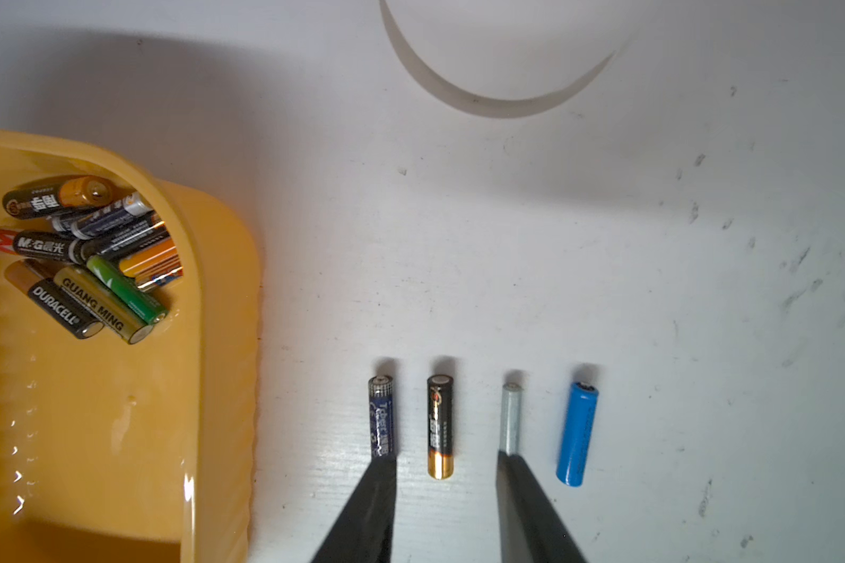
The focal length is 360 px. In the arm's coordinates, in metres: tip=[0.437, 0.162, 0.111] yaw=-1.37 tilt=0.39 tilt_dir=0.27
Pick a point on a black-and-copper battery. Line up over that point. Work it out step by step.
Black-and-copper battery: pixel (440, 382)
Going straight down, the gripper lands at: (448, 355)
Gap right in the picture ≈ -0.004 m
Gap up in the picture ≈ -0.010 m
Picture right, in the arm's axes = (cos(yaw), sin(yaw)) = (cos(-1.37), sin(-1.37)) = (0.199, -0.980)
Picture up, in the arm's axes = (-sin(yaw), cos(yaw)) = (0.980, 0.199)
Move = gap right · picture right + gap up · picture up = -0.004 · (0.199, -0.980) + (-0.010) · (0.980, 0.199) = (-0.011, 0.002) m
New position = tip + move = (0.437, 0.162) + (-0.011, 0.002) = (0.426, 0.164) m
Distance to move = √((-0.011)² + 0.002²) = 0.011 m
Lined up already (within 0.02 m)? 0.011 < 0.02, so yes
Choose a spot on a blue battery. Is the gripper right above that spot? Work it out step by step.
Blue battery: pixel (581, 408)
Going straight down, the gripper lands at: (448, 355)
Gap right in the picture ≈ 0.069 m
Gap up in the picture ≈ -0.022 m
Picture right, in the arm's axes = (cos(yaw), sin(yaw)) = (cos(-1.37), sin(-1.37)) = (0.199, -0.980)
Picture up, in the arm's axes = (-sin(yaw), cos(yaw)) = (0.980, 0.199)
Move = gap right · picture right + gap up · picture up = 0.069 · (0.199, -0.980) + (-0.022) · (0.980, 0.199) = (-0.008, -0.072) m
New position = tip + move = (0.437, 0.162) + (-0.008, -0.072) = (0.429, 0.090) m
Distance to move = √((-0.008)² + (-0.072)²) = 0.072 m
Lined up (within 0.02 m)? 0.072 ≥ 0.02, so no
